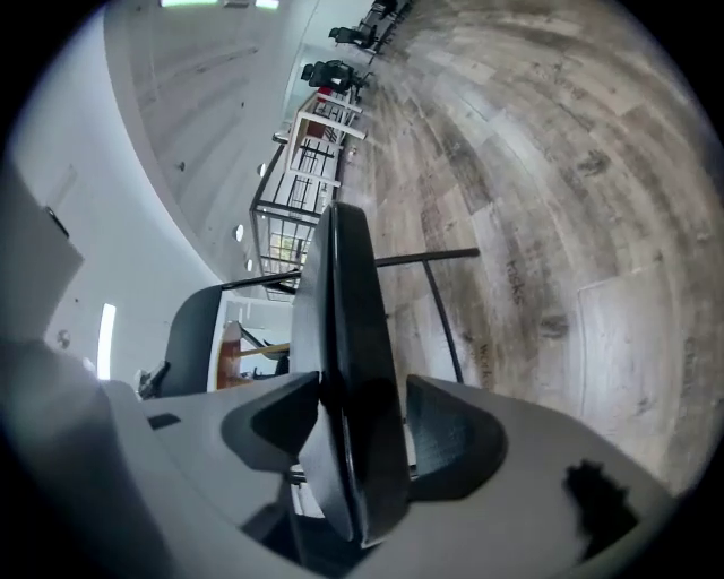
the point at (454, 244) depth	475 mm.
the point at (398, 311) z distance from camera	713 mm.
estimated depth of the point at (454, 291)	466 mm.
depth of the point at (295, 195)	2211 mm.
the point at (307, 221) camera range	2043 mm.
spatial distance the point at (454, 291) to the point at (398, 311)	288 mm.
point-to-point distance the point at (307, 221)–the point at (295, 195)	605 mm.
